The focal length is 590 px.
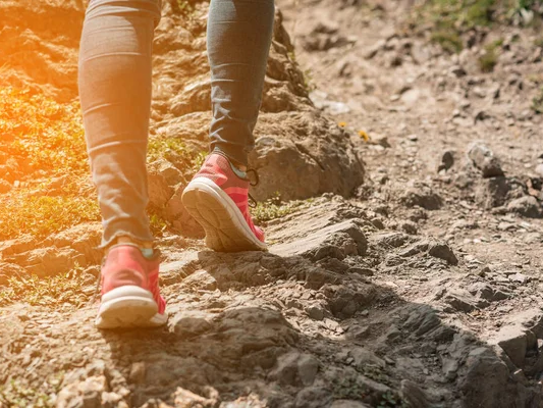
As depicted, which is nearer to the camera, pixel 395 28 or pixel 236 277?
pixel 236 277

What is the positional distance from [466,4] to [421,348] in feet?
21.1

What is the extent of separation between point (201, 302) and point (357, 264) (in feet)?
2.98

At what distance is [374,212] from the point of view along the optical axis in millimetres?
3910

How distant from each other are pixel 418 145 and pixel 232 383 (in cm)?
380

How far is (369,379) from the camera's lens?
7.13ft

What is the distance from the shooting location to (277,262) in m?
2.81

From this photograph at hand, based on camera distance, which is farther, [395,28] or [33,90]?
[395,28]

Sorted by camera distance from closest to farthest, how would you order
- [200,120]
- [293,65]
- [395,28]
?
[200,120]
[293,65]
[395,28]

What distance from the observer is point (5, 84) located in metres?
3.92

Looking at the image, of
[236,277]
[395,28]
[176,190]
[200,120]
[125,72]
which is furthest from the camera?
[395,28]

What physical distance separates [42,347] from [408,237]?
2.01 m

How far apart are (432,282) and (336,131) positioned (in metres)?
1.94

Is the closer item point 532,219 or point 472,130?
point 532,219

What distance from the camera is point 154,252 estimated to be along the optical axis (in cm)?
209

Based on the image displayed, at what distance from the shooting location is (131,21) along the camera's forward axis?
6.51ft

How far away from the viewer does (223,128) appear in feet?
8.12

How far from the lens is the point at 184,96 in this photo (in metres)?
4.27

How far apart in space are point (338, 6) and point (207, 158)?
7070mm

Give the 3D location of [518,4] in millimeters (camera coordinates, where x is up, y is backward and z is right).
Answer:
(2471, -7205, 3058)

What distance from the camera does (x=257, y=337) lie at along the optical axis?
2.23 m

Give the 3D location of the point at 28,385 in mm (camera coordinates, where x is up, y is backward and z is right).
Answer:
(-622, -2034, -837)

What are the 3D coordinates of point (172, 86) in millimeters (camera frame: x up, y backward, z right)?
(884, -4420, -742)
